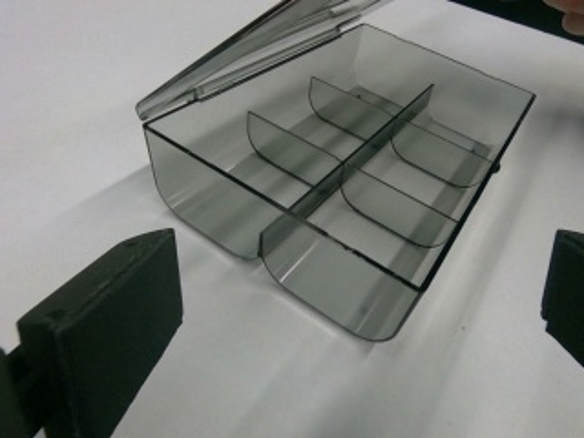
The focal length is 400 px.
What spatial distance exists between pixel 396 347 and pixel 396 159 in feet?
0.389

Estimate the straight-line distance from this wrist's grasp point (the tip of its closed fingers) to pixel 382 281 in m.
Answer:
0.021

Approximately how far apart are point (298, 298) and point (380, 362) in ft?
0.137

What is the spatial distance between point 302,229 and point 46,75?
225mm

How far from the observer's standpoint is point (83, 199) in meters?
0.195

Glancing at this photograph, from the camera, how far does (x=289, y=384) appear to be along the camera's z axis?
0.468 ft

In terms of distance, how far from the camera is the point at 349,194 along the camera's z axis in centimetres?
20.0

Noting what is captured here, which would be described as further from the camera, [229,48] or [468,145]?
[468,145]

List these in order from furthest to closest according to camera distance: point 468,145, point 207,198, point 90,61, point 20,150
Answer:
point 90,61, point 468,145, point 20,150, point 207,198

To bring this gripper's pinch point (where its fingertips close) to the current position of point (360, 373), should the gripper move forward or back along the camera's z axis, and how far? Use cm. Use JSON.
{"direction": "forward", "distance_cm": 3.5}

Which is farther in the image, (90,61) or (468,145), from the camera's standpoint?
(90,61)

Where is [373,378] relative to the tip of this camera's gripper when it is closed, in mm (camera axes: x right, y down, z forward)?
(11, 52, 34)

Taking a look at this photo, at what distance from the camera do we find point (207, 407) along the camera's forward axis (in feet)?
0.444

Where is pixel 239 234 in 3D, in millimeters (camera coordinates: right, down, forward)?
(-21, 6, 165)

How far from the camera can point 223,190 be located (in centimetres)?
15.2

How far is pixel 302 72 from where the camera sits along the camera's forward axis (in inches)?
9.17

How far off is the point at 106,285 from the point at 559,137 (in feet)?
1.084

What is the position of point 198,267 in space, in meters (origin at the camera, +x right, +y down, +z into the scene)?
(-0.040, 0.021, 0.174)

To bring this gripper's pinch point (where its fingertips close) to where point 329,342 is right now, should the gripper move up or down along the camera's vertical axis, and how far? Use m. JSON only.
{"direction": "down", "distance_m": 0.041}

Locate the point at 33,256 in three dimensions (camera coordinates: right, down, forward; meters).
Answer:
(-0.105, 0.015, 0.171)

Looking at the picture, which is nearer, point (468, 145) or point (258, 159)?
point (258, 159)

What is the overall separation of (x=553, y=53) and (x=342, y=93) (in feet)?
1.022

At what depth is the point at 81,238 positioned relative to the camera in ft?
0.587

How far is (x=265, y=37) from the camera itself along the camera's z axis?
18.1 cm

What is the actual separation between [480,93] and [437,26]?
0.715ft

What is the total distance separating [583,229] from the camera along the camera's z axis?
0.217 meters

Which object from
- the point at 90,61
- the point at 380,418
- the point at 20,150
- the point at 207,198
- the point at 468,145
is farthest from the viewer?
the point at 90,61
